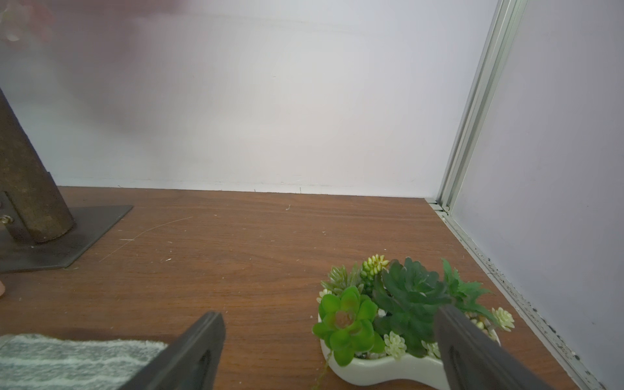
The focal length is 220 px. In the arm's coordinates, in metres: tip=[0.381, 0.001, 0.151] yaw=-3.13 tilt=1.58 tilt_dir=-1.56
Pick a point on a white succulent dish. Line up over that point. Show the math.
White succulent dish: pixel (371, 371)
Spot straight below the gripper: below the picture
Gap right in the picture ≈ 0.040 m
Gap up in the picture ≈ 0.034 m
Picture right, in the arm's axes = (cos(yaw), sin(yaw)) = (cos(-3.13), sin(-3.13)) = (-1.000, -0.012)
Picture up, in the arm's axes = (-sin(yaw), cos(yaw)) = (0.012, -1.000)
Move = gap right * picture right + gap up * picture up = 0.040 * (-1.000, -0.012) + 0.034 * (0.012, -1.000) = (-0.040, -0.034) m
New position = tip + move = (0.381, 0.001) + (-0.040, -0.034) = (0.341, -0.033) m
Length of the move = sqrt((-0.040)^2 + (-0.034)^2) = 0.052 m
Lined up before moving (within 0.02 m)? 0.052 >= 0.02, so no
